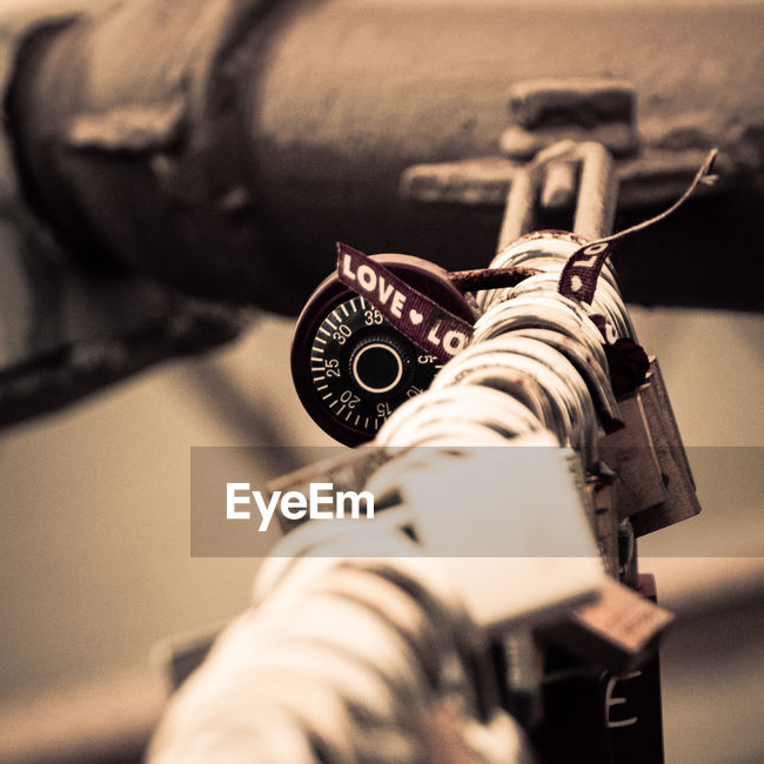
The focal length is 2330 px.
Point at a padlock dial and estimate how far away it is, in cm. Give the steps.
Pixel: (363, 353)
Edges: (314, 419), (431, 263)
Size in pixels = √((431 - 314)² + (419 - 263)²) = 195 px
True size ≈ 4.8 cm
Depth = focal length · true size / size in pixels = 2330 · 4.8 / 195 = 57.4 cm
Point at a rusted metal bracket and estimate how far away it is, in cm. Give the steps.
Pixel: (571, 122)
Edges: (406, 171), (731, 138)
Size in pixels = √((731 - 406)² + (171 - 138)²) = 327 px
True size ≈ 9.6 cm
Depth = focal length · true size / size in pixels = 2330 · 9.6 / 327 = 68.4 cm
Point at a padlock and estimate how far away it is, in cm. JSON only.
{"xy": [637, 708], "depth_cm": 56.0}
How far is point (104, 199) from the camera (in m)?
0.862
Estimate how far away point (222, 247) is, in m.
0.829
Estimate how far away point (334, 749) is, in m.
0.380
